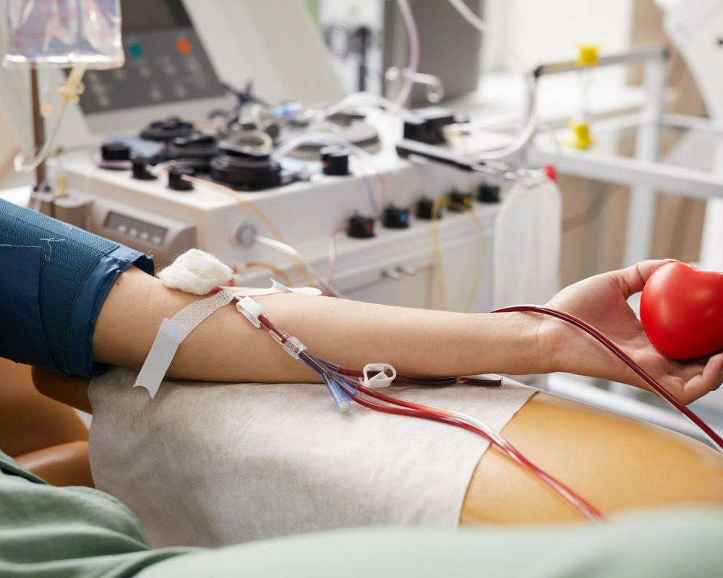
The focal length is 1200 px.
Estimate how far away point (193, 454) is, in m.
0.776
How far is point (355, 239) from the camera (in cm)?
111.4
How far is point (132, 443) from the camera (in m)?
0.809
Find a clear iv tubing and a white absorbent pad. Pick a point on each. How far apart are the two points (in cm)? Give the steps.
Clear iv tubing: pixel (425, 413), depth ~ 75.6 cm
White absorbent pad: pixel (280, 458), depth ~ 73.8 cm
Offset in the image plane ~ 9.4 cm
Depth offset = 75.6 - 73.8 = 1.8 cm
Total distance = sqrt(offset in the image plane**2 + depth offset**2) = sqrt(9.4**2 + 1.8**2) = 9.6 cm
